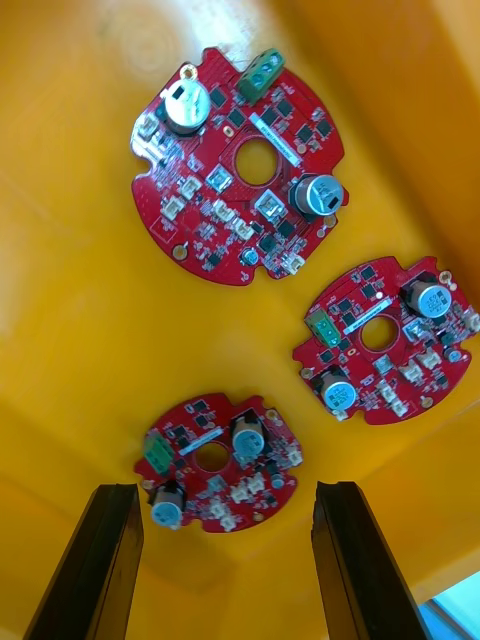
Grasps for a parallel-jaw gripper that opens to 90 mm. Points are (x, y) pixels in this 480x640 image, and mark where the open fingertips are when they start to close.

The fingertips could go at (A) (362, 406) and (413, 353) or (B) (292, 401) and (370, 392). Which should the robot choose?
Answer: B

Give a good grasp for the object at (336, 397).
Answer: [[307, 415], [360, 360]]

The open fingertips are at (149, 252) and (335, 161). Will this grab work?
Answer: Yes

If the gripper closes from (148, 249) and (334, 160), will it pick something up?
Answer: Yes

